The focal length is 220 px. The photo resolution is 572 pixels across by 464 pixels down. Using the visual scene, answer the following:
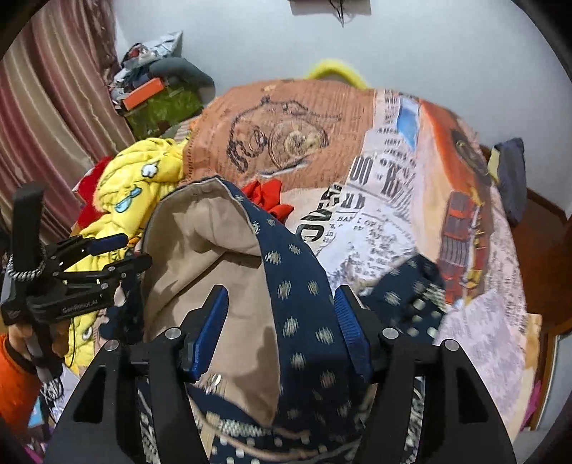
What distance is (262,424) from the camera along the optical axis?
0.153m

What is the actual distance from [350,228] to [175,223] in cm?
20.7

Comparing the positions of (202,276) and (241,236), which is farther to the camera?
(202,276)

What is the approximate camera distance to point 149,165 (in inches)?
16.76

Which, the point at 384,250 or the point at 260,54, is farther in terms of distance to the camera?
the point at 260,54

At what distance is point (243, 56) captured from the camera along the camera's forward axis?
1032mm

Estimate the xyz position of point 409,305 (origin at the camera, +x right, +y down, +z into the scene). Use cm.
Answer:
(10.0, 5.4, 14.2)

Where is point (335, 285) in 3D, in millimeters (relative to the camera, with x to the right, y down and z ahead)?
(59, 52, 224)

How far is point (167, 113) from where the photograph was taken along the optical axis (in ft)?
3.826

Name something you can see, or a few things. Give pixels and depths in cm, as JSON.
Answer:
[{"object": "dark blue garment", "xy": [307, 286], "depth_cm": 15.1}]

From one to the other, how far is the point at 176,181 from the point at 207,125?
153mm

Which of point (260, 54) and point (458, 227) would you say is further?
point (260, 54)

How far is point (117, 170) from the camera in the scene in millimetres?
443

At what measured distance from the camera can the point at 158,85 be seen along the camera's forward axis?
3.198 feet

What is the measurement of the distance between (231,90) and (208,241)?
1.638 feet

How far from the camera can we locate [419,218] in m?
0.298

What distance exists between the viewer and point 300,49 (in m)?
0.900

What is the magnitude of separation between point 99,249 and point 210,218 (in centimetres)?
14.2
